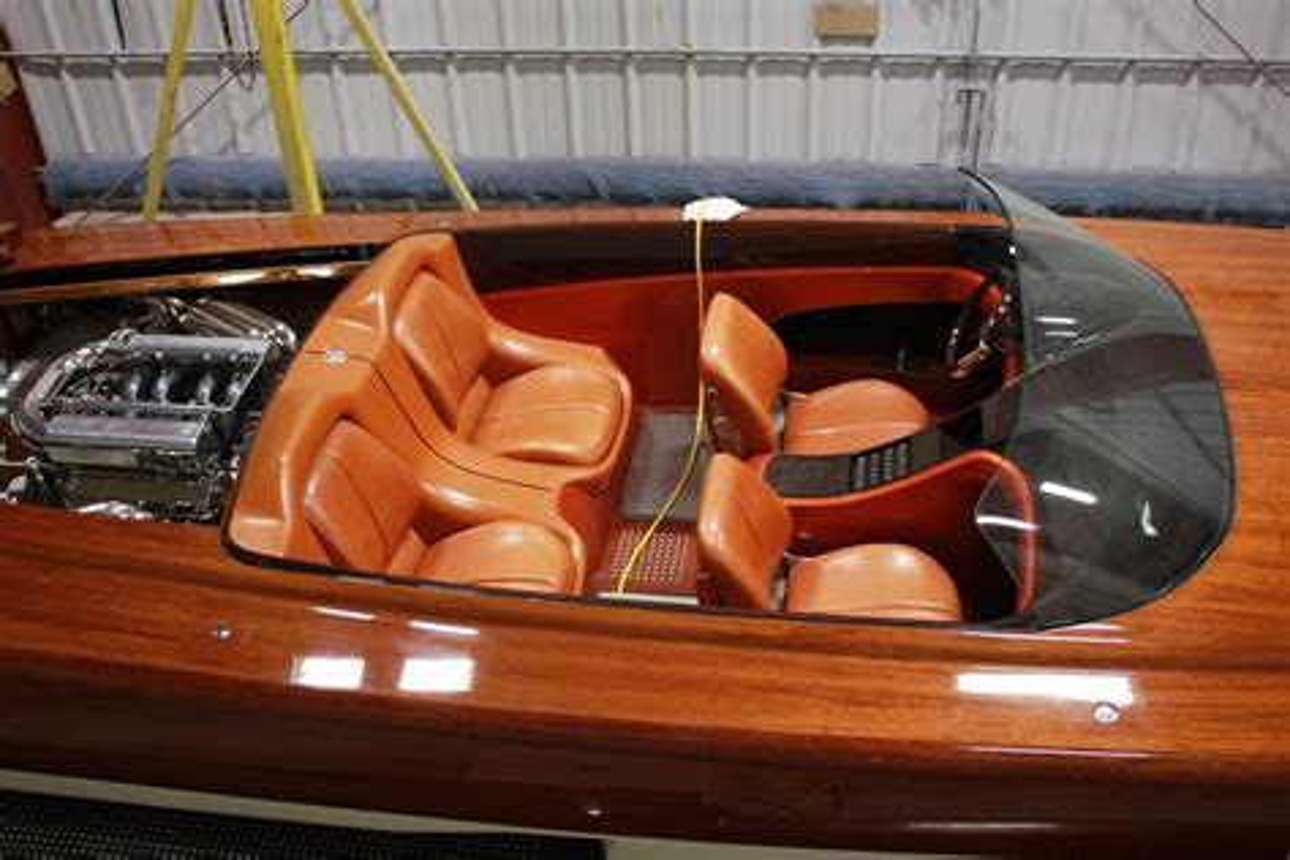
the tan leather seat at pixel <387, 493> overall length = 0.96 metres
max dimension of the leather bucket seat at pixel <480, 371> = 1.02 metres
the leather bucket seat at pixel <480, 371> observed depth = 5.27 metres
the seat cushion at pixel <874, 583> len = 0.45 metres
